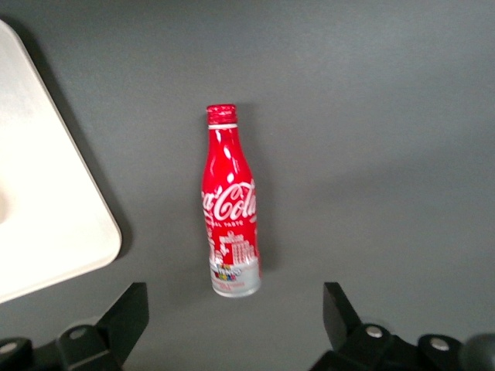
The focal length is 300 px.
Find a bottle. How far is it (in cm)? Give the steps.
Location: (227, 192)
Endpoints: (222, 105), (235, 297)
Size in the image = √((235 - 222)² + (297 - 105)²) = 192 px
Physical size ≈ 18.4 cm
Distance from the camera = focal length × physical size / size in the image = 300 × 18.4 / 192 = 28.8 cm
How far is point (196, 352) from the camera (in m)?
0.368
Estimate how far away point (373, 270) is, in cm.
34.6
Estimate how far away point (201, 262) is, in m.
0.338
